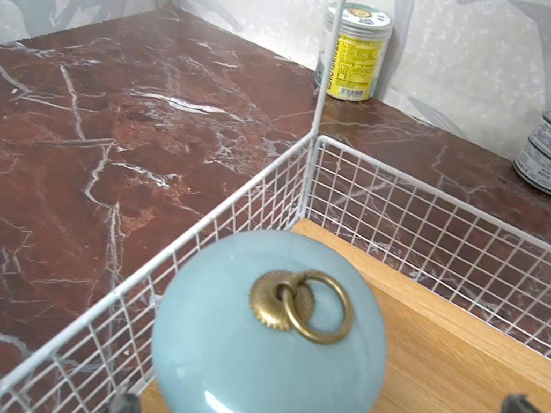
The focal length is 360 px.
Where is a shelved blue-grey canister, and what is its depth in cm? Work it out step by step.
Pixel: (270, 338)
Opposite edges: (167, 404), (383, 327)
Size in pixels = √((383 - 167)² + (404 - 327)²) = 229 px
Physical size ≈ 7.3 cm
Depth = focal length · physical size / size in pixels = 360 · 7.3 / 229 = 11.5 cm
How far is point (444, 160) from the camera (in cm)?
40.2
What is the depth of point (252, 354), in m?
0.111
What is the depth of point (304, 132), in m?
0.392
